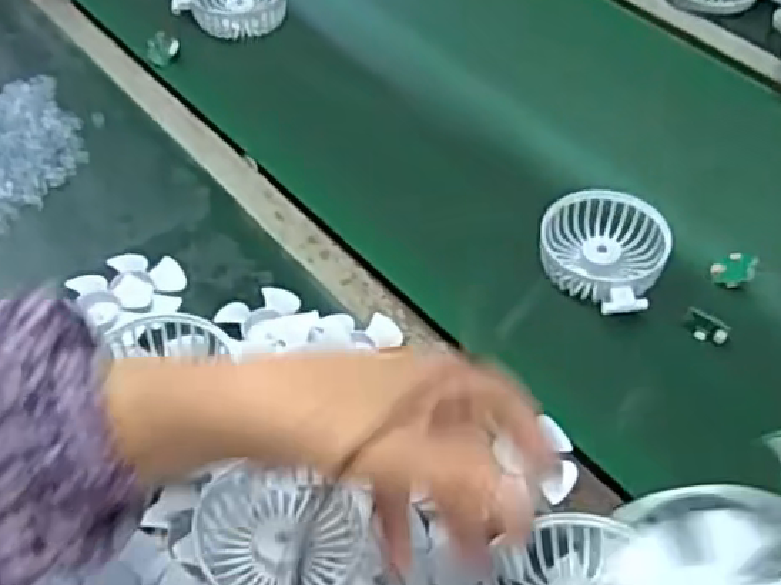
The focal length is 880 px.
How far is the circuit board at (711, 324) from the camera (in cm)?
59.0
